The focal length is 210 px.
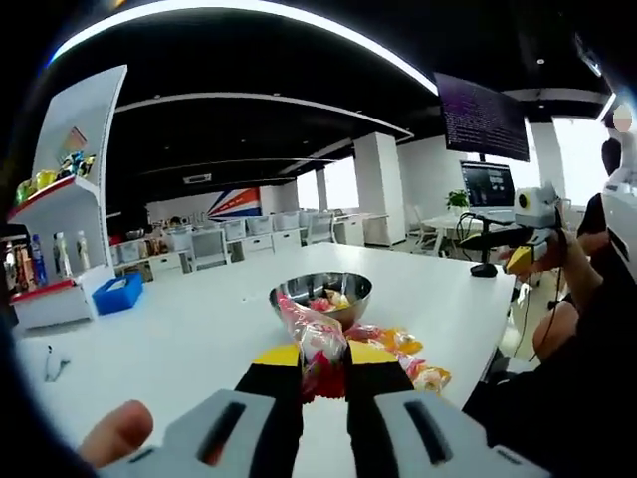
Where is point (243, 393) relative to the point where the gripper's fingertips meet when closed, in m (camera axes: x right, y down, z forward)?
(-0.027, 0.003, -0.069)

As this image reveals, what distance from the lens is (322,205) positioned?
6.108 m

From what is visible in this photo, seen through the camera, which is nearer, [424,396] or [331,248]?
[424,396]

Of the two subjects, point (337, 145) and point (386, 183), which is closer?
point (386, 183)

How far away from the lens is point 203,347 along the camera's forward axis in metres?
0.344

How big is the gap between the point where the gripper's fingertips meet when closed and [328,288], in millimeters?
350

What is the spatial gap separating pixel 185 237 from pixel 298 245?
57.30 inches

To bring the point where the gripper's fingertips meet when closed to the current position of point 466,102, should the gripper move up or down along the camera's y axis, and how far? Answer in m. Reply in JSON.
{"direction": "up", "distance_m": 0.652}

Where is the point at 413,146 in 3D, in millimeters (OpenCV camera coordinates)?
(2184, -2386, 4533)

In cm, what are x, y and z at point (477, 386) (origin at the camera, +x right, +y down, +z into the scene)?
(20.6, 19.7, 17.7)

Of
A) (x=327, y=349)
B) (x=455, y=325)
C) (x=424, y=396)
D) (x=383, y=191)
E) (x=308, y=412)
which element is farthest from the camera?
(x=383, y=191)

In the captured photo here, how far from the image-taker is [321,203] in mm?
6137

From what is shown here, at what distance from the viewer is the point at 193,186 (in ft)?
18.178

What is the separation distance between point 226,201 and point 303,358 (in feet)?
21.561

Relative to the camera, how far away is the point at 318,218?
2.962m

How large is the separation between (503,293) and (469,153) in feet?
14.837

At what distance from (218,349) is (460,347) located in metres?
0.451

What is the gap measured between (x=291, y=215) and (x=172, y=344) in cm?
250.3

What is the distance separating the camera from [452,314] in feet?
1.227

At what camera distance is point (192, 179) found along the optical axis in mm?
5046

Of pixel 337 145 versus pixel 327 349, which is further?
pixel 337 145

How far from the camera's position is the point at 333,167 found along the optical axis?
5.894 meters

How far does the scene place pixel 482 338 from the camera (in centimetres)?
26.9

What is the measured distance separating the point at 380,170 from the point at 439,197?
155.1 centimetres

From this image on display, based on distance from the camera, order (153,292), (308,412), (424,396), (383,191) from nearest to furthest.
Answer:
(424,396), (308,412), (153,292), (383,191)

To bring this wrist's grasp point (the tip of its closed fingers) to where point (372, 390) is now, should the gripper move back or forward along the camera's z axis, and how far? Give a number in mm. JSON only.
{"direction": "back", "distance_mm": 65}

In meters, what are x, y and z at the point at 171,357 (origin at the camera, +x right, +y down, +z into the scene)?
(-0.314, 0.233, 0.292)
